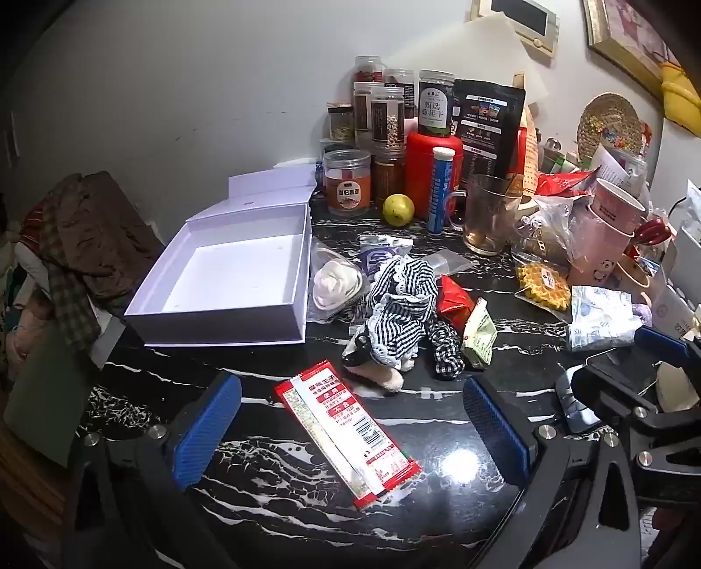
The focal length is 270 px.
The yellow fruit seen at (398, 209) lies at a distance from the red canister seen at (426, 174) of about 8 centimetres.
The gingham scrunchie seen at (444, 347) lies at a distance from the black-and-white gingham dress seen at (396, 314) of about 6 centimetres.
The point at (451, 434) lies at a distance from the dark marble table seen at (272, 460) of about 16 centimetres.
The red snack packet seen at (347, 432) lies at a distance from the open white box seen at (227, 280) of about 27 centimetres.
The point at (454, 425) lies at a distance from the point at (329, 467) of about 11 centimetres.
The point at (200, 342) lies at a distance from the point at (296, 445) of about 16 centimetres.
